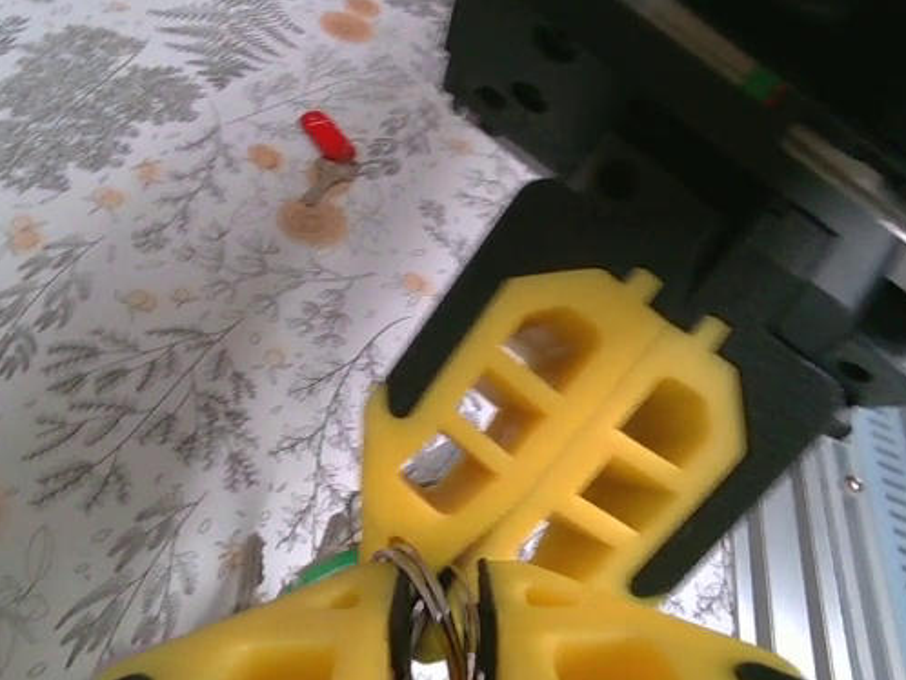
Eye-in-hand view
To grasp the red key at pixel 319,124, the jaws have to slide left.
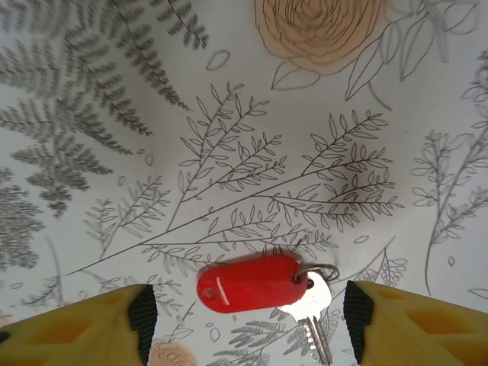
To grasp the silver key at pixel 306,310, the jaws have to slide right.
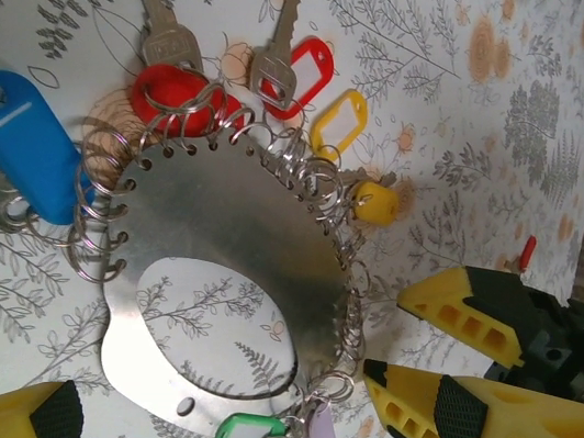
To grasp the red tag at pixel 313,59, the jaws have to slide right.
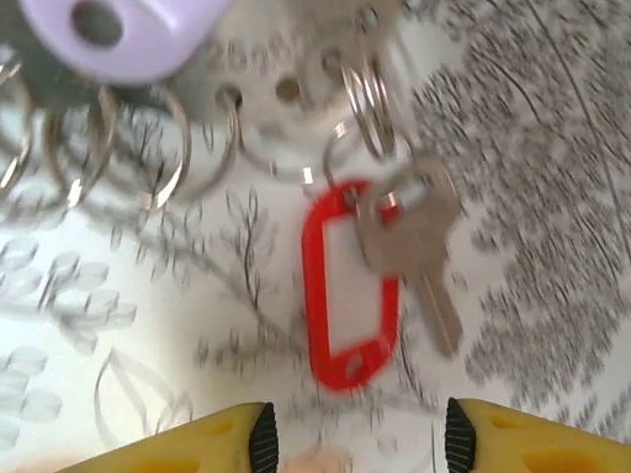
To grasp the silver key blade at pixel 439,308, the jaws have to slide right.
